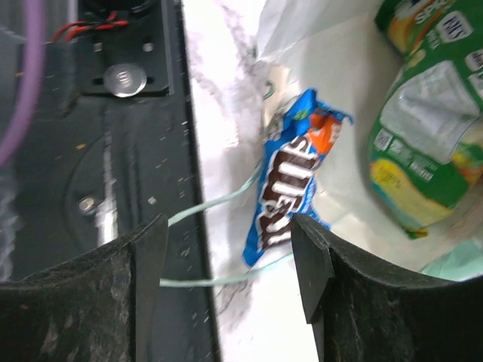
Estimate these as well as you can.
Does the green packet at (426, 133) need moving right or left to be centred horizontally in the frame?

left

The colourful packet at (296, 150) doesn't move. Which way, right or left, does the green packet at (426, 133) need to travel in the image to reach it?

left

